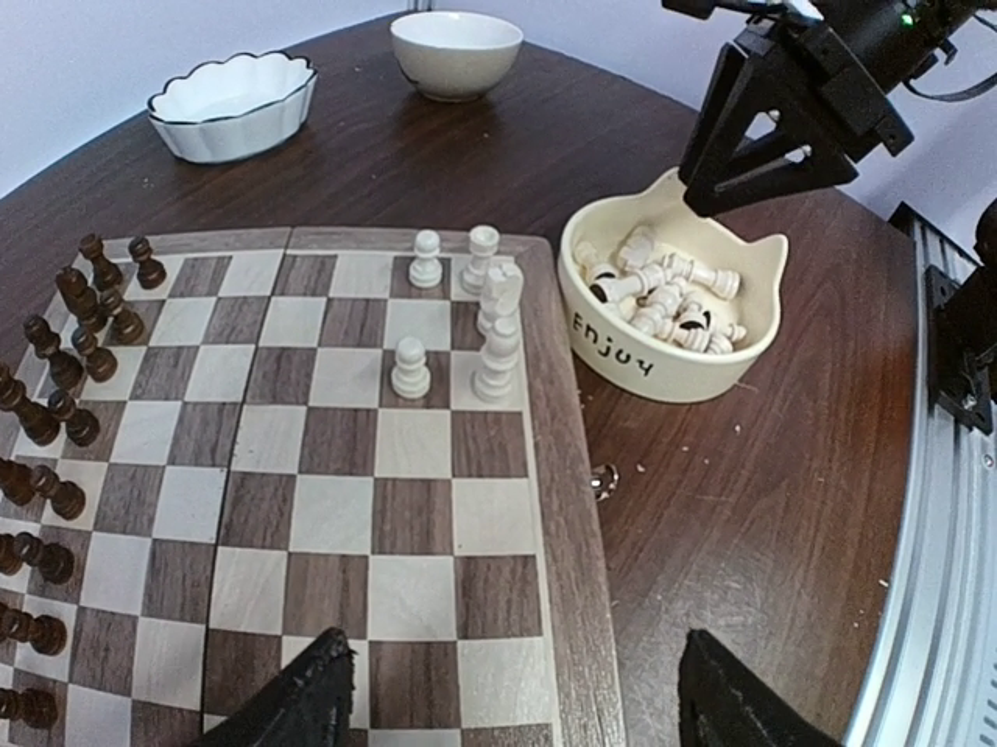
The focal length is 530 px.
Q: How far forward until the jaws are level with the bowl near (455, 55) (cm)?
A: 37.2 cm
Q: How far forward until the jaws are level with the chessboard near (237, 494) (cm)?
A: 8.1 cm
Q: The bowl near (455, 55) relative to the end effector axis, up/down, as seen from the wrist camera (cm)?
A: up 18.1 cm
Q: Gripper needs to go left or right to reach the chessboard?
A: left
Q: Gripper needs to go left or right to reach the bowl near (455, 55)?
A: left
